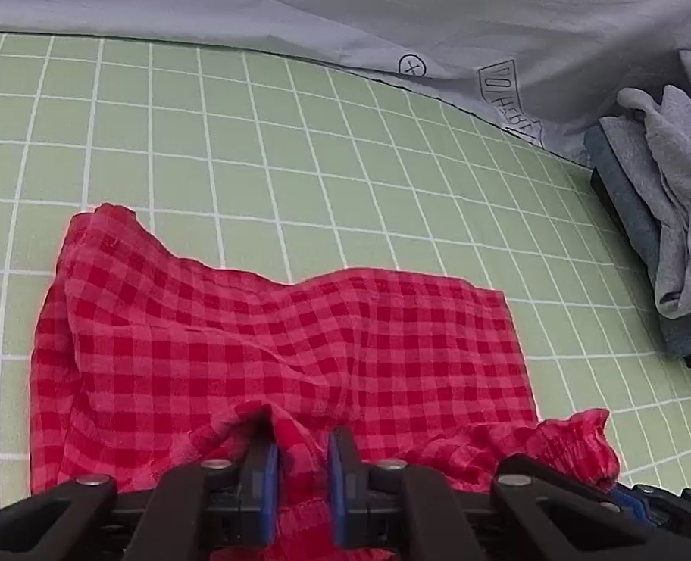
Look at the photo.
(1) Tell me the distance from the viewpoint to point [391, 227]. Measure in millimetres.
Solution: About 391 millimetres from the camera.
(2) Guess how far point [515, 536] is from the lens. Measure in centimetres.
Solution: Roughly 7.9 centimetres.
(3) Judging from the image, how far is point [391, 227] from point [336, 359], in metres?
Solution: Best guess: 0.147 metres.
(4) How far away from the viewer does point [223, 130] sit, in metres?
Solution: 0.376 metres, roughly.
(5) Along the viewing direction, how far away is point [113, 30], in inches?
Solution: Somewhere near 15.1 inches.
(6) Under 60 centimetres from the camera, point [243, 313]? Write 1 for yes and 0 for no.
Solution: 1
